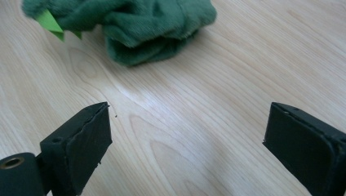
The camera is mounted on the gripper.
### Depth estimate for the bright green tag at [51, 22], please. Use a full sentence.
From the viewpoint of this photo, the bright green tag at [51, 22] is 13 centimeters away.

### What is the depth separation between the surface at [15, 149] and the surface at [188, 48], the farther of the two? Use a full sentence.
Behind the surface at [15, 149], at a greater camera distance, sits the surface at [188, 48], by 5 centimeters.

### How much distance separates the camera from the surface at [171, 36]? Use a full sentence.
The distance between the lens and the surface at [171, 36] is 15 centimeters.

